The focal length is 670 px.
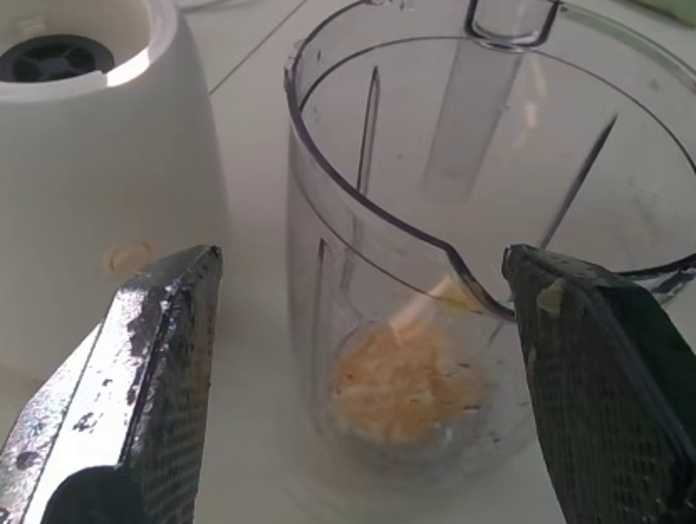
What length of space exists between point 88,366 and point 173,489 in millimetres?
16

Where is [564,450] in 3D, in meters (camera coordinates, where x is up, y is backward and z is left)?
(-0.024, -0.087, -0.027)

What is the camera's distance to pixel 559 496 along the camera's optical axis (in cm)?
8.9

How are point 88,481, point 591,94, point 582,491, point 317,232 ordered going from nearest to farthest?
point 88,481 → point 582,491 → point 317,232 → point 591,94

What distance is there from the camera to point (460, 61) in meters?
0.24

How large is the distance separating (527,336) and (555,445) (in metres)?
0.02

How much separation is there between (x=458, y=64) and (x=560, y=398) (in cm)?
18.3

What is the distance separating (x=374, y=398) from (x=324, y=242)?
0.328ft

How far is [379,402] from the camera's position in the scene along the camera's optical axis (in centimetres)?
25.6

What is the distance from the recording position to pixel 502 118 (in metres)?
0.26

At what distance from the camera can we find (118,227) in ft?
0.82

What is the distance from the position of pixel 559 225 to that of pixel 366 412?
0.339ft

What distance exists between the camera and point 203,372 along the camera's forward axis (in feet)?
0.28

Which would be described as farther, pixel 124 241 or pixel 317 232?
pixel 124 241

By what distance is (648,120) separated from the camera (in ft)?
0.71

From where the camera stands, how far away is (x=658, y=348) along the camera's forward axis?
7.2 cm

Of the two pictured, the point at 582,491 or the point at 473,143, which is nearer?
the point at 582,491

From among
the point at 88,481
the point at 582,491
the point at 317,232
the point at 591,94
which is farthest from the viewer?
the point at 591,94

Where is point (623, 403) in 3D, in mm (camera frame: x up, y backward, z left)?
(-14, -70, -28)

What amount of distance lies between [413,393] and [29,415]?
19.5cm

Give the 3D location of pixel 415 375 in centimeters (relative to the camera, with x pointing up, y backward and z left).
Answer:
(-3.9, -23.6, -2.3)

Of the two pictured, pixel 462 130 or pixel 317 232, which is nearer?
pixel 317 232

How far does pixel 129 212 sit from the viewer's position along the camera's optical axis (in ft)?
0.82
